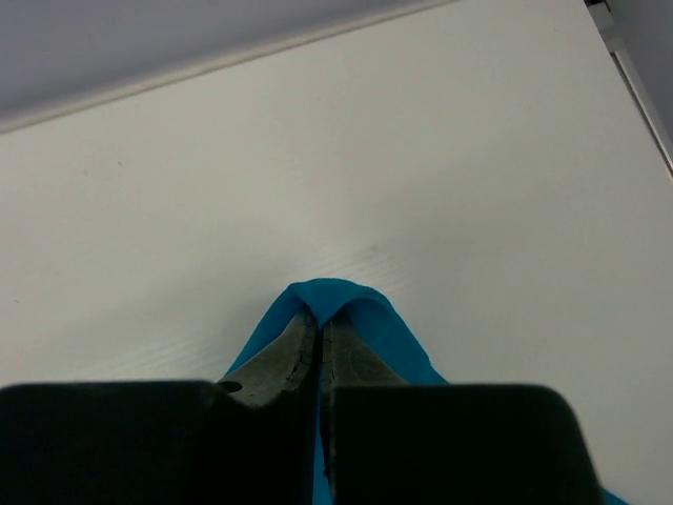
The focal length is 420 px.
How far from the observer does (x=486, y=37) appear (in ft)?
0.934

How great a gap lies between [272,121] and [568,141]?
19.9cm

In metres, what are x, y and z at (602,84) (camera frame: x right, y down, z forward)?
(0.188, -0.122, 0.293)

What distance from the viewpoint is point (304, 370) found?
84 millimetres

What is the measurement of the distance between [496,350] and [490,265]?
5.2cm

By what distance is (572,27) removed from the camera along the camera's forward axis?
0.976ft

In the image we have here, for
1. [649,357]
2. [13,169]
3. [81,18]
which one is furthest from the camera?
[649,357]

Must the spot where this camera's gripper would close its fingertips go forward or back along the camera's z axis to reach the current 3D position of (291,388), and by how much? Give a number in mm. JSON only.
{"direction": "back", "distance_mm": 77}

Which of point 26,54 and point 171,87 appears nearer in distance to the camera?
point 26,54

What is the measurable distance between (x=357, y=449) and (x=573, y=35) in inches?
14.14

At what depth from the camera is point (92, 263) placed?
0.735 feet

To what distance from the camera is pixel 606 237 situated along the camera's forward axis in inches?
10.78

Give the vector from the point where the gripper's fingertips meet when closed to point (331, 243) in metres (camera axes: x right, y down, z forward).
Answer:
(0.001, -0.026, 0.096)

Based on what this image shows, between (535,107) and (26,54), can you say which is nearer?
(26,54)

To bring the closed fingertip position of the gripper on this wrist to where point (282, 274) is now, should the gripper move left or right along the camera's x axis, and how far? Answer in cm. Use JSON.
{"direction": "left", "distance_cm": 2.7}

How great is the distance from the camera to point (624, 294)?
0.269 m

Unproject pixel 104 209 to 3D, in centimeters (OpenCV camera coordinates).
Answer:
(-13.0, -2.5, 22.9)

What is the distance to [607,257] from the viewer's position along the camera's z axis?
27.1cm

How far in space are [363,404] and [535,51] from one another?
33.0 cm

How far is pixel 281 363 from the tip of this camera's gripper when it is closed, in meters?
0.062

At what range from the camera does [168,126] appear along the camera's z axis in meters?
0.242

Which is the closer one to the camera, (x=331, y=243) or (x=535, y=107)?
(x=331, y=243)

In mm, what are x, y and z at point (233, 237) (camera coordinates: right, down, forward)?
(-60, -10, 237)

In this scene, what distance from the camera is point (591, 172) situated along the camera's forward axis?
0.918ft

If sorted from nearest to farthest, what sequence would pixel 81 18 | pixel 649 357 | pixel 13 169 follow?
pixel 81 18, pixel 13 169, pixel 649 357

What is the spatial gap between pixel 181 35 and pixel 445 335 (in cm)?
22.5

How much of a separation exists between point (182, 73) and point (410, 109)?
14.1 centimetres
